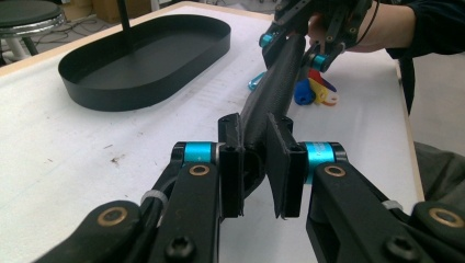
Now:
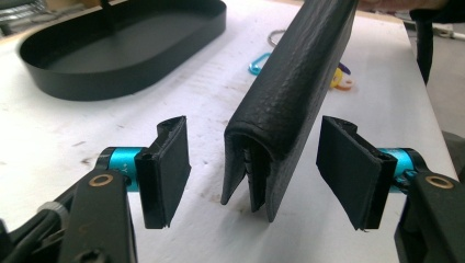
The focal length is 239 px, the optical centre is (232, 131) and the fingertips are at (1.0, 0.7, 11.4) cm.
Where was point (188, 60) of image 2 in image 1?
[197, 77]
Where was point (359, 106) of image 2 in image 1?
[340, 120]
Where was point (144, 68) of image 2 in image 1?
[160, 84]
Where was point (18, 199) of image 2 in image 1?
[65, 188]
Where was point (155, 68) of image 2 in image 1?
[169, 84]
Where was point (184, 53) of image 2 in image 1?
[194, 70]
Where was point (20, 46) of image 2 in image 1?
[58, 64]
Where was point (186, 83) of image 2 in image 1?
[195, 98]
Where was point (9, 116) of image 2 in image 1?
[51, 123]
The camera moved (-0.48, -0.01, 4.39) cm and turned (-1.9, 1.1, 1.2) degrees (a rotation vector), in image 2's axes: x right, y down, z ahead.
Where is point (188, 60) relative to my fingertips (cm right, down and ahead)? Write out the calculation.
In image 1: (197, 77)
Lens distortion: small
Without the rotation = (197, 77) rotated by (1.9, -1.1, -1.2) degrees = (191, 69)
Disparity in y = 69 - 60 = 9 px, too small to triangulate
Estimated depth ≈ 29.4 cm
Right of the camera = (x - centre x) × depth / focal length = (188 - 232) × 29.4 / 239 = -5.4 cm
Down from the camera = (y - centre y) × depth / focal length = (60 - 131) × 29.4 / 239 = -8.7 cm
From the fingertips = (right, down, depth) - fingertips = (-5.4, -8.7, 29.4) - (1.0, 0.7, 11.4) = (-6.4, -9.4, 18.0) cm
If I closed now, would that point be between the fingertips? no
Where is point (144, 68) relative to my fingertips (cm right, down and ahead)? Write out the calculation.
In image 1: (160, 84)
Lens distortion: small
Without the rotation = (160, 84) rotated by (1.9, -1.1, -1.2) degrees = (153, 77)
Disparity in x = 153 - 144 = 9 px, too small to triangulate
Estimated depth ≈ 23.4 cm
Right of the camera = (x - centre x) × depth / focal length = (144 - 232) × 23.4 / 239 = -8.6 cm
Down from the camera = (y - centre y) × depth / focal length = (68 - 131) × 23.4 / 239 = -6.2 cm
From the fingertips = (right, down, depth) - fingertips = (-8.6, -6.2, 23.4) - (1.0, 0.7, 11.4) = (-9.6, -6.9, 12.0) cm
If I closed now, would that point be between the fingertips? no
